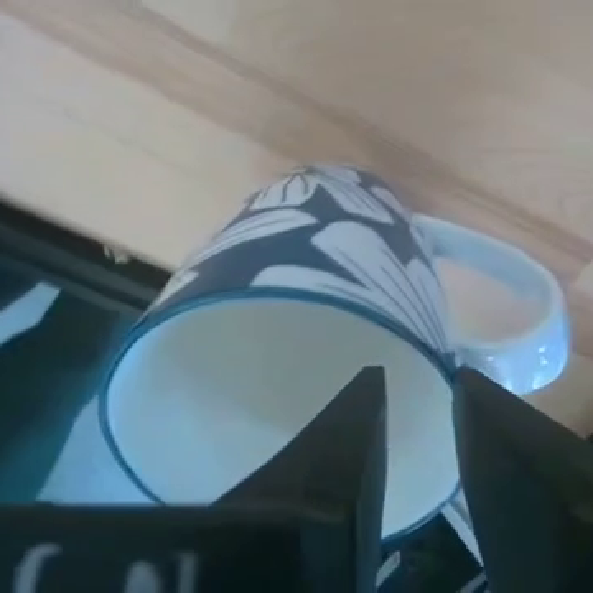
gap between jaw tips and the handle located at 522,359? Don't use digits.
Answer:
Thirty millimetres.
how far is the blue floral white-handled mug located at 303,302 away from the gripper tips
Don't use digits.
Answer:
Thirty millimetres.
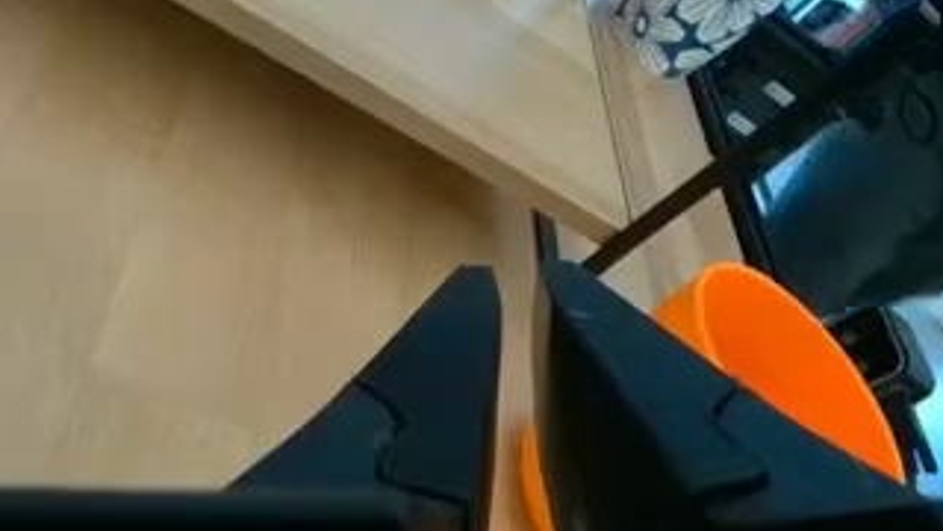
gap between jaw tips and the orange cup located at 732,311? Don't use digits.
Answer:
Two hundred twenty-four millimetres.
